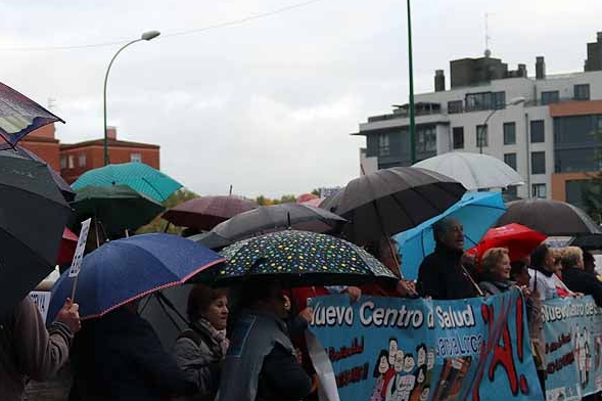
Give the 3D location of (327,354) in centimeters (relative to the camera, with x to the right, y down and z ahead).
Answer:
(19, 107, 938)

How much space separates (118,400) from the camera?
680 centimetres

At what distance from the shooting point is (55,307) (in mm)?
6675

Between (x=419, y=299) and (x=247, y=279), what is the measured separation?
3.28 metres

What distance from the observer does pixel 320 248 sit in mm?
7746

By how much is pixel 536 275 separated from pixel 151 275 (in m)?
7.35

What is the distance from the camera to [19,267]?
18.4 ft

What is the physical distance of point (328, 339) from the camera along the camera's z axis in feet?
31.8

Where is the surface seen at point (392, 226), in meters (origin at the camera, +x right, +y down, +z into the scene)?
(0.83, 0.24, 12.23)

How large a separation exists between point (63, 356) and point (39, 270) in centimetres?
50

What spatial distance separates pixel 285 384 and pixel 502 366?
503cm

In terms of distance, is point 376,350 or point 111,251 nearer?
point 111,251

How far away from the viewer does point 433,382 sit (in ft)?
35.1

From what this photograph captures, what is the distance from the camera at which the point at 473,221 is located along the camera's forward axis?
14.5m

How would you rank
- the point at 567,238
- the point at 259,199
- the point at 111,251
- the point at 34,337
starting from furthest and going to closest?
the point at 259,199
the point at 567,238
the point at 111,251
the point at 34,337

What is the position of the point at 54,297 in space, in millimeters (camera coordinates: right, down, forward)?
(-1218, 476, 6615)

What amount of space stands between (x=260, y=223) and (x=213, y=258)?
161 inches

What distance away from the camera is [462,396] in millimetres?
11001

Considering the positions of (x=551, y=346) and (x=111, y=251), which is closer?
(x=111, y=251)

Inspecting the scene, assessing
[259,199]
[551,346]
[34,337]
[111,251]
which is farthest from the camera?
[259,199]

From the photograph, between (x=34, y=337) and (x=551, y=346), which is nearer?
(x=34, y=337)

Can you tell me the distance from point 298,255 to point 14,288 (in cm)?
234

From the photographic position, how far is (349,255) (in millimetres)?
7881
